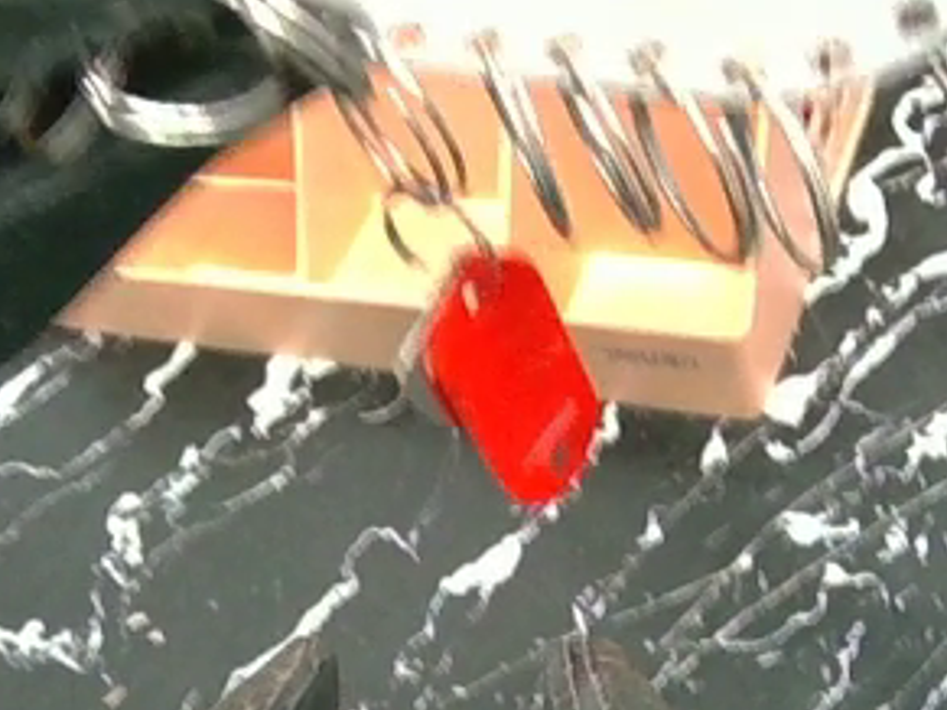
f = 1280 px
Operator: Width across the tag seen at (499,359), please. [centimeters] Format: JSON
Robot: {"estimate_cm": 1.9}
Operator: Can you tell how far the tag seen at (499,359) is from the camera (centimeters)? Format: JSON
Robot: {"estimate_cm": 17.1}
